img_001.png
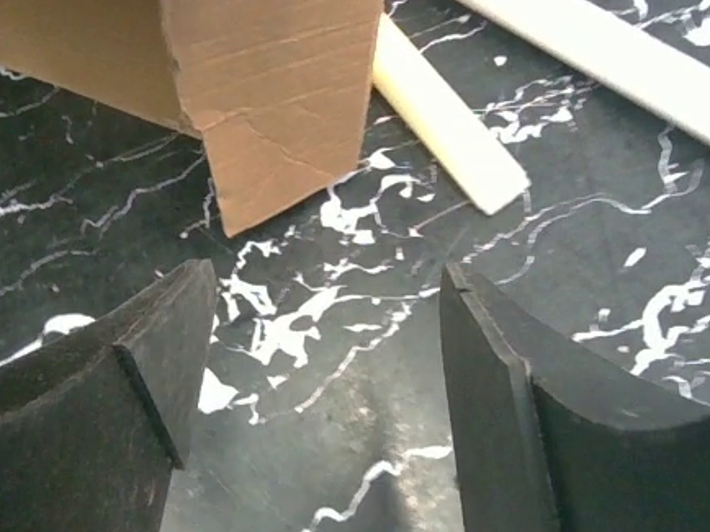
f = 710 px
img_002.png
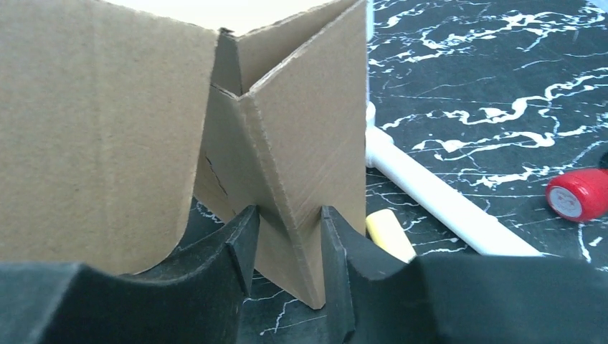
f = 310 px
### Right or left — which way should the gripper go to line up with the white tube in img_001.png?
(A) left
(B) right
(B)

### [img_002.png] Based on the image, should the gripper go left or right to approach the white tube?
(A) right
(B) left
(A)

